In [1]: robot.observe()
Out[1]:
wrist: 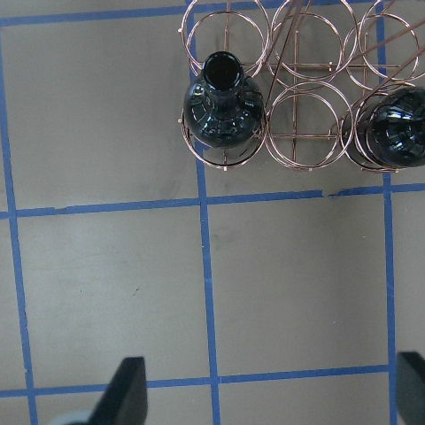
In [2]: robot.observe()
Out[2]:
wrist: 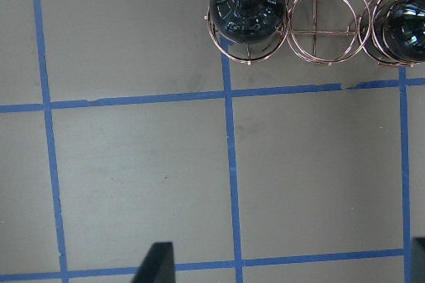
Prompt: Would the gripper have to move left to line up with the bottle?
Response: Yes.

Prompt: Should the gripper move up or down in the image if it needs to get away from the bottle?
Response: Down.

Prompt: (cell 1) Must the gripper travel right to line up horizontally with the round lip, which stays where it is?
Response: No.

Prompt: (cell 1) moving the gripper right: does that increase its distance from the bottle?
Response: Yes.

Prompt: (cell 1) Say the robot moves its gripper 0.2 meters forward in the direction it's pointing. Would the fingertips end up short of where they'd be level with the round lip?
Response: No.

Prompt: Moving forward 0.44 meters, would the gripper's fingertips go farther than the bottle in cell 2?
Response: Yes.

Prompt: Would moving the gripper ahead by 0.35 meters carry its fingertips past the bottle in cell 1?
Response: Yes.

